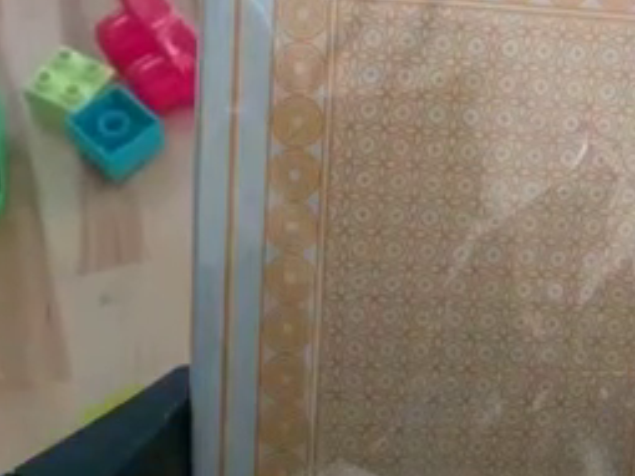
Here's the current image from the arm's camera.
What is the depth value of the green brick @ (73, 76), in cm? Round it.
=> Looks like 39 cm.
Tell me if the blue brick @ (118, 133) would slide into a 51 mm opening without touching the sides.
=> Yes.
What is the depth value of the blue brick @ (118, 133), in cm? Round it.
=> 38 cm or so.
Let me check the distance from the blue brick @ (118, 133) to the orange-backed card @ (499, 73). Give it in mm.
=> About 330 mm.
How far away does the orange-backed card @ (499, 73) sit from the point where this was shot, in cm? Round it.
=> It's roughly 9 cm from the lens.
